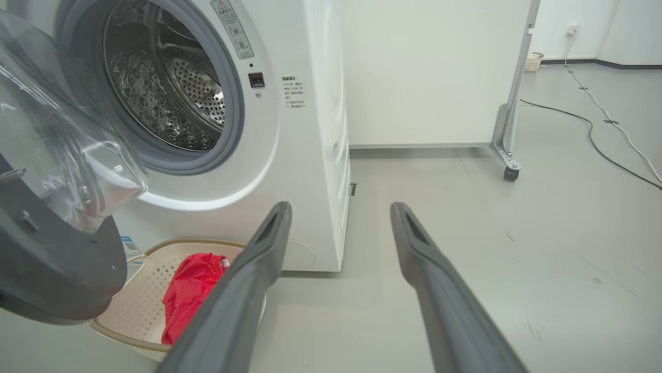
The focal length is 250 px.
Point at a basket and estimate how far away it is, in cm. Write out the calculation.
Location: (132, 321)
Edge pixels: (121, 343), (196, 240)
Apparent size = √((196 - 121)² + (343 - 240)²) = 127 px
Physical size ≈ 22.0 cm
Distance = focal length × physical size / apparent size = 250 × 22.0 / 127 = 43.3 cm
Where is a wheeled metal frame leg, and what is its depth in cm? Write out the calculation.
Location: (513, 167)
Edge pixels: (498, 114), (510, 180)
Apparent size = √((510 - 498)² + (180 - 114)²) = 67 px
Physical size ≈ 23.9 cm
Distance = focal length × physical size / apparent size = 250 × 23.9 / 67 = 89.2 cm
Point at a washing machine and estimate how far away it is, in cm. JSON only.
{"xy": [217, 70], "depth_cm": 36.4}
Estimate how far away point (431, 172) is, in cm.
95.9
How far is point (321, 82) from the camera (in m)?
0.37
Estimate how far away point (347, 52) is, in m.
0.82
